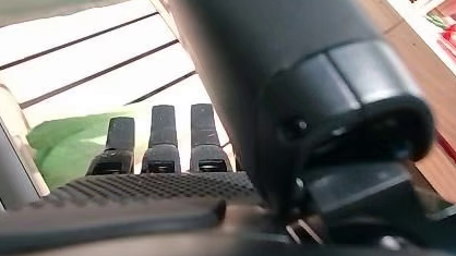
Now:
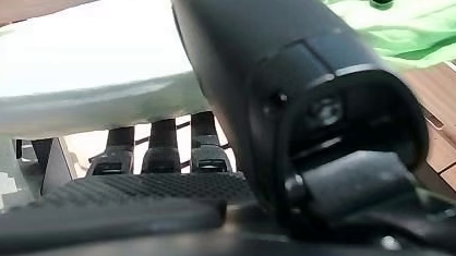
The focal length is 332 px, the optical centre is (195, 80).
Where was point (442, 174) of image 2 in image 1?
hidden
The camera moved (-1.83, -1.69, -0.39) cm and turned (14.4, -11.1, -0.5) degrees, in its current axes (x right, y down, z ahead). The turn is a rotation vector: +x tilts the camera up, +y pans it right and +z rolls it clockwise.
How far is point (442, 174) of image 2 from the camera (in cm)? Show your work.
In image 1: hidden, so can't triangulate
Depth ≈ 34.3 cm
